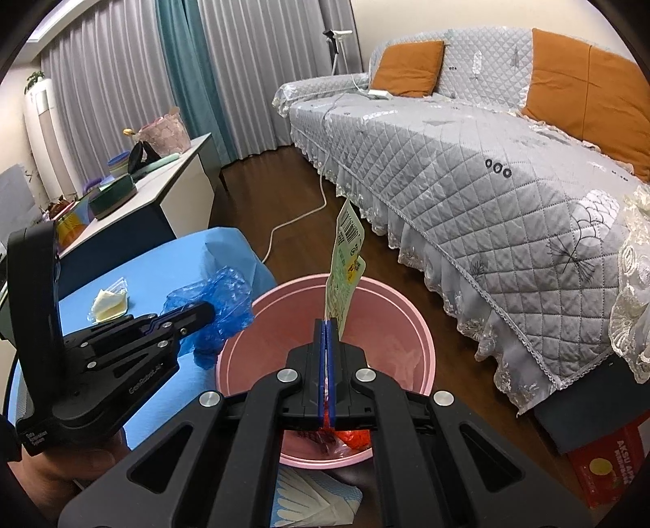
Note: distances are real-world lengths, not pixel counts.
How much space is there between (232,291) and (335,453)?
364 mm

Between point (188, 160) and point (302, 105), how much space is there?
912mm

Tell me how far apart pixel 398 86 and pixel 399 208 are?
93.0 cm

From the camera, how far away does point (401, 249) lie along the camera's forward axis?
0.621 m

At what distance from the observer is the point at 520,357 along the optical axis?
0.992 feet

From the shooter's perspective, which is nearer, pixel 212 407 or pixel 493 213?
pixel 212 407

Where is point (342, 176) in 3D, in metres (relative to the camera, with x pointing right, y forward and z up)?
(0.066, 0.884, 0.335)

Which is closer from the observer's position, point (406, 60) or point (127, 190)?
point (127, 190)

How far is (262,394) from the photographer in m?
0.069

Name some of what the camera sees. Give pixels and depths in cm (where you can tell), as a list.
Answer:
- blue bag [219, 301]: 17.8 cm
- green panda-print wrapper [345, 268]
- white cable [291, 221]
- red box [605, 463]
- white side table [163, 179]: 51.5 cm
- pink bucket [390, 301]: 31.0 cm

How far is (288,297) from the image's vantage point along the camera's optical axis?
348 millimetres

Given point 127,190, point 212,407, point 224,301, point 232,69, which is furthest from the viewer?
point 232,69

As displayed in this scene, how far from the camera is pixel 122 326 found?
0.133 metres

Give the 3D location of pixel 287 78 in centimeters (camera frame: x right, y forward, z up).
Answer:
(-32.7, 172.6, 165.2)

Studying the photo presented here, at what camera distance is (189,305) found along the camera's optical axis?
0.553 ft

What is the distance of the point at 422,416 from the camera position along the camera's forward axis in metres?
0.064

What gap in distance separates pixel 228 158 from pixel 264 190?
0.966m

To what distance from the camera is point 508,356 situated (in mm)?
335
